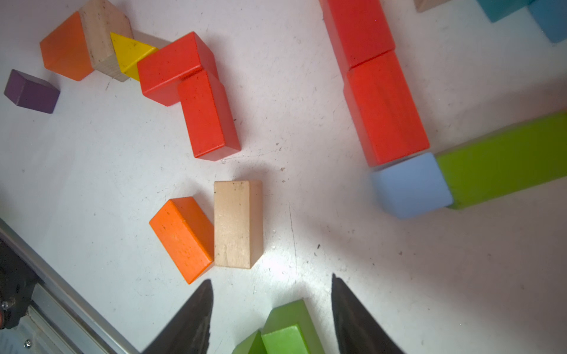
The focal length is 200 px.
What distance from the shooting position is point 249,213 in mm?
142

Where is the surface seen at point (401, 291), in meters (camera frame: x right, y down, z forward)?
(0.091, 0.078, 0.144)

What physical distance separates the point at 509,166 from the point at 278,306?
0.174 metres

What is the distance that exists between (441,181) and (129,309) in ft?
0.952

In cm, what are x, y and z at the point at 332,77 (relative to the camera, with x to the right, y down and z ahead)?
(4.5, -7.3, 15.6)

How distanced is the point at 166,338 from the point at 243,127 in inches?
5.61

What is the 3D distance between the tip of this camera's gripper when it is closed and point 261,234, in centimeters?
7.0

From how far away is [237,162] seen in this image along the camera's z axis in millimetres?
176

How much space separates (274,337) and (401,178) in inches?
5.11

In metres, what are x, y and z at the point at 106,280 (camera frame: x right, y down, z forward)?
(-0.181, 0.105, 0.213)

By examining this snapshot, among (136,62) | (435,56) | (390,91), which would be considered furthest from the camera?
(136,62)

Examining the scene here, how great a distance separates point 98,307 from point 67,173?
146mm

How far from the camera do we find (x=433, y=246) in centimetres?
13.9

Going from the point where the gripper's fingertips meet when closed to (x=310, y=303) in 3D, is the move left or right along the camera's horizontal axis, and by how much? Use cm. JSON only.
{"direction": "right", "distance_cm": 2.8}

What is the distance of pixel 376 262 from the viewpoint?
0.485 ft

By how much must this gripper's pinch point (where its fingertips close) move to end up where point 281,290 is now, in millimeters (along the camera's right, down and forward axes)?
(5, 38, 71)

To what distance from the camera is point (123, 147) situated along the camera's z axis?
0.686ft

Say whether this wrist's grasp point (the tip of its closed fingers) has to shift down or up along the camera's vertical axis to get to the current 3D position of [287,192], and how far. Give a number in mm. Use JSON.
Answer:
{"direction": "up", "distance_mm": 38}

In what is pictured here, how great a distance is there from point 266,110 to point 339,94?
0.195ft

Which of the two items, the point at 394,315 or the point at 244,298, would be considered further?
the point at 244,298

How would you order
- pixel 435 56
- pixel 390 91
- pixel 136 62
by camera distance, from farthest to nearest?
pixel 136 62
pixel 435 56
pixel 390 91

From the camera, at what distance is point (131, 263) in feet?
0.672

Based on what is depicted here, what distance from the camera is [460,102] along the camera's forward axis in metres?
0.135

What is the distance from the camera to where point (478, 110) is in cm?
13.3

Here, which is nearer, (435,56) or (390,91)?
(390,91)

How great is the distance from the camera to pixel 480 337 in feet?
0.432

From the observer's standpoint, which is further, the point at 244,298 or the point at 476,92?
the point at 244,298
